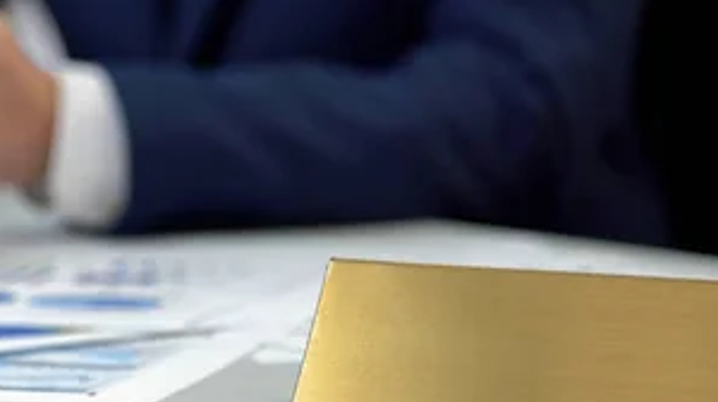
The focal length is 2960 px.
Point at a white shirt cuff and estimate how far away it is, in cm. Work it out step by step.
Position in the image: (87, 151)
Edges: (87, 65), (89, 228)
Size in pixels = √((89 − 87)² + (228 − 65)²) = 163 px
Real size ≈ 8.7 cm
Depth = focal length × real size / size in pixels = 2960 × 8.7 / 163 = 158.0 cm
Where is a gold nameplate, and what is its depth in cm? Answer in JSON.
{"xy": [546, 357], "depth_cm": 110.7}
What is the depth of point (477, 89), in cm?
166.7
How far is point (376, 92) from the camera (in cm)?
164.5
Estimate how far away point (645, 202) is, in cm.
186.0
